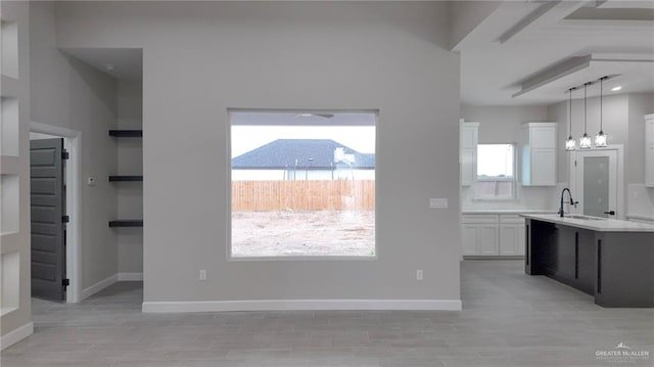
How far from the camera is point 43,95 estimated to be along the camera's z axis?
14.1ft

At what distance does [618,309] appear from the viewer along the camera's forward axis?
4535 mm

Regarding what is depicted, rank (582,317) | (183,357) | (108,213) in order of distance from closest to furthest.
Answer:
(183,357), (582,317), (108,213)

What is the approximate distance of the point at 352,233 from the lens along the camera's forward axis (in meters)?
4.77

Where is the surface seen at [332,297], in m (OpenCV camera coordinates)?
(0.06, 1.30, 4.58)

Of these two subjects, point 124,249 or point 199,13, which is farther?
point 124,249

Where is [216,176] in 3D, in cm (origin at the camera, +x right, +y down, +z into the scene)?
(-124, -8, 450)

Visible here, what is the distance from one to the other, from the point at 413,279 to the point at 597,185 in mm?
4678

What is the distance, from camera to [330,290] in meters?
4.59

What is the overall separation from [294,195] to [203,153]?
115cm

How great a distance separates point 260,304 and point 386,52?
318 centimetres

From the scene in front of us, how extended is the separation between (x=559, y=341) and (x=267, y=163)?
3.47 metres

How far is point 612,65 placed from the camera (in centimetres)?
515

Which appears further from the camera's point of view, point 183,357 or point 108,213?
point 108,213

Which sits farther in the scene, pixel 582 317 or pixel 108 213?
pixel 108 213

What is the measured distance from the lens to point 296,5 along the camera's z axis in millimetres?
4512

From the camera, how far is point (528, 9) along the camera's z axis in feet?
11.4

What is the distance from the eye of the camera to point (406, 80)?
456 centimetres

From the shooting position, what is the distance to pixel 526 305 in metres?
4.71

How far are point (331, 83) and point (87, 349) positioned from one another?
351 cm

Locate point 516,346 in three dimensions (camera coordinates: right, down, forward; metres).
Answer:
(1.67, 1.43, 3.53)

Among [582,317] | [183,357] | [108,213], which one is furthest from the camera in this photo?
[108,213]

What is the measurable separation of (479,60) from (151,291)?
15.9 ft
